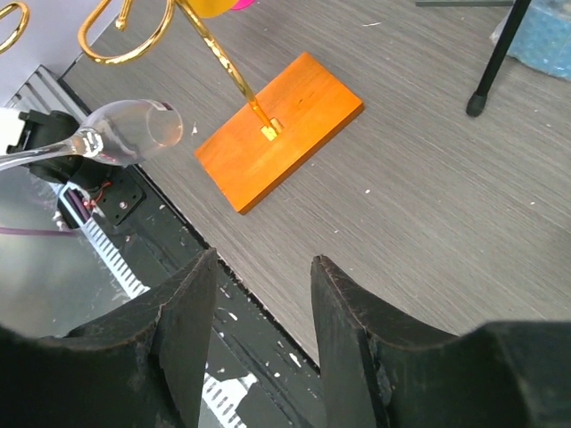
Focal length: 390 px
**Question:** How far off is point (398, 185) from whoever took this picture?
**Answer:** 46.8 cm

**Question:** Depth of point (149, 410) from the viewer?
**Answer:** 6.7 cm

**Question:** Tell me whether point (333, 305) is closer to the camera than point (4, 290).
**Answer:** yes

